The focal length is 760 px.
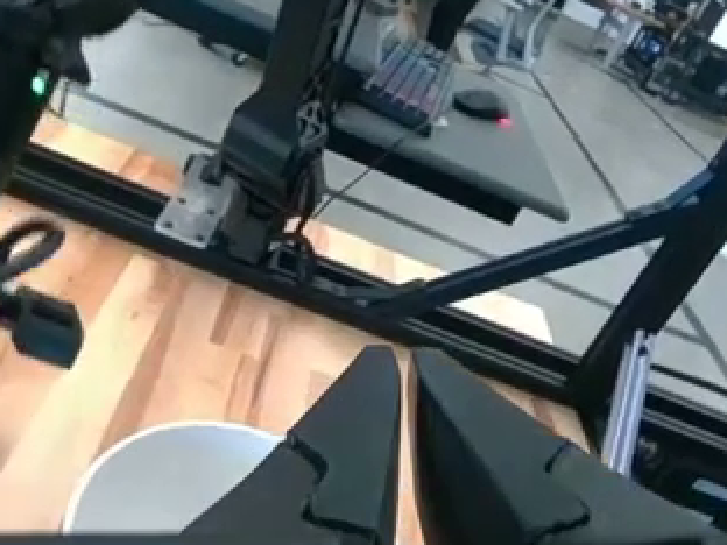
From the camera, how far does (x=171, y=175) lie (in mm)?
792

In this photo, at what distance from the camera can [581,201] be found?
328.4 centimetres

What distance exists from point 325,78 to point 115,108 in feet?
7.537

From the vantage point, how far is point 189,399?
1.783 ft

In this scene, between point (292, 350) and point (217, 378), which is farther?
point (292, 350)

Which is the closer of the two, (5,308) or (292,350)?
(5,308)

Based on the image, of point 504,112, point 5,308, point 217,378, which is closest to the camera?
point 5,308

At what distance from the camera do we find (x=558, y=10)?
15.435 ft

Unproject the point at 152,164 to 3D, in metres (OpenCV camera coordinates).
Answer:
(-0.227, -0.116, 0.796)

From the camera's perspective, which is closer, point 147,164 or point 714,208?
point 714,208

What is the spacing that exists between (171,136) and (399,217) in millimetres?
873

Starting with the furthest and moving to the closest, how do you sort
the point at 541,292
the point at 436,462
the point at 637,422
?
the point at 541,292
the point at 637,422
the point at 436,462

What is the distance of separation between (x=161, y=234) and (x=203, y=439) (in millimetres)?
355

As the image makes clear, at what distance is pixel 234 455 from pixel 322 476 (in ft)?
0.998

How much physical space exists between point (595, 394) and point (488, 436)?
2.299ft

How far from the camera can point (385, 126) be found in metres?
1.049

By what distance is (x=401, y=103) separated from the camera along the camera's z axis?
1.069 m

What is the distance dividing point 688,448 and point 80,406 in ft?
1.916

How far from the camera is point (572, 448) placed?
0.074 meters

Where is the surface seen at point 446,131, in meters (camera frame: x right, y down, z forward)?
(0.123, -0.213, 1.137)

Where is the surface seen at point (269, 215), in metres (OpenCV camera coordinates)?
(-0.086, -0.052, 0.674)

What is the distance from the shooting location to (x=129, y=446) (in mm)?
324

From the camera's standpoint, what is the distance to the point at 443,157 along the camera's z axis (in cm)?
104.3
